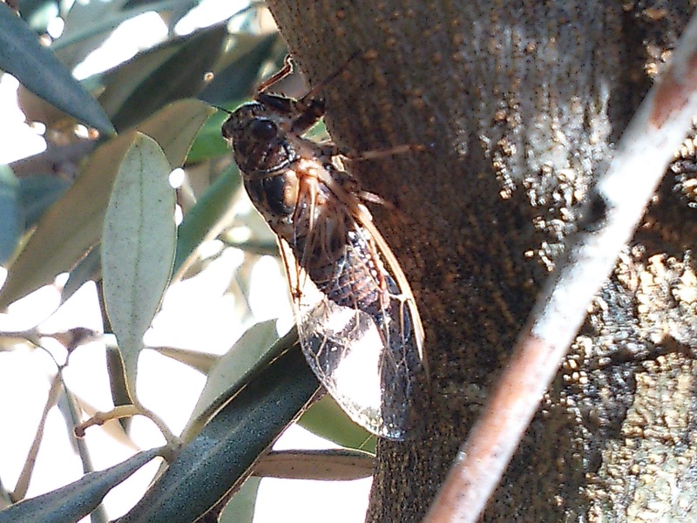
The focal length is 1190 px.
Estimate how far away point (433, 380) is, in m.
0.132
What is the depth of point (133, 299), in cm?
16.0
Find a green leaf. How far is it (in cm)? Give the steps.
Location: (138, 246)
Opposite edges: (131, 392), (146, 136)
Size in the image = √((146 - 131)² + (392 - 136)²) = 256 px
Actual size ≈ 3.5 cm
Distance from the camera = focal length × actual size / size in the image = 1190 × 3.5 / 256 = 16.3 cm
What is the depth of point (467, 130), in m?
0.123
